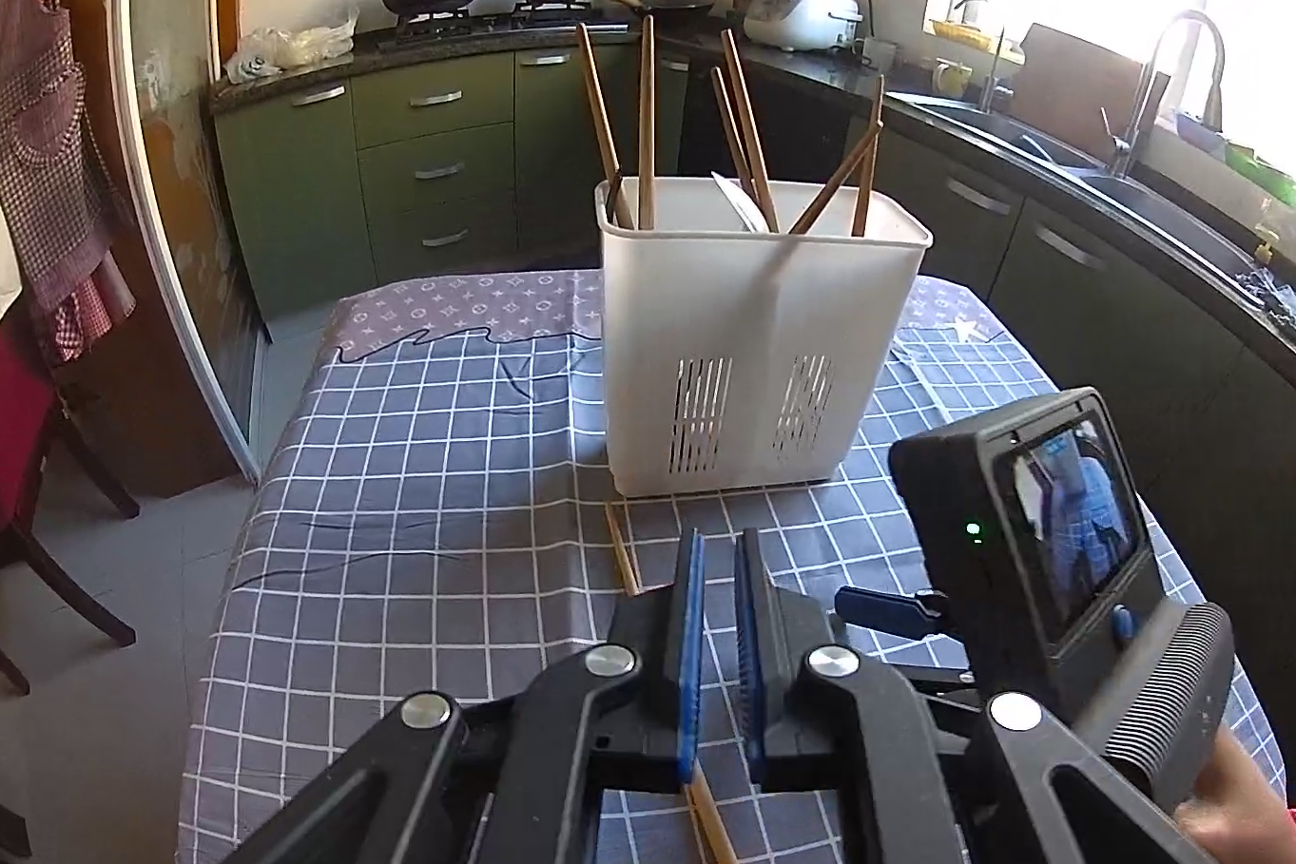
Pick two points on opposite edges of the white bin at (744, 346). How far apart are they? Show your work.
Actual size ~ 13.4 cm
Opposite edges: (603, 339), (896, 326)
Apparent size = sqrt((896 - 603)**2 + (339 - 326)**2) = 293 px
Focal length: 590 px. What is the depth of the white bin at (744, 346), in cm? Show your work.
Distance = focal length * actual size / apparent size = 590 * 13.4 / 293 = 27.0 cm
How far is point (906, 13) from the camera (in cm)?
135.3
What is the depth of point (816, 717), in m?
0.073
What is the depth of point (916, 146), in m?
0.908
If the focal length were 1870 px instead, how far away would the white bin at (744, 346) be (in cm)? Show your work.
Distance = focal length * actual size / apparent size = 1870 * 13.4 / 293 = 85.5 cm
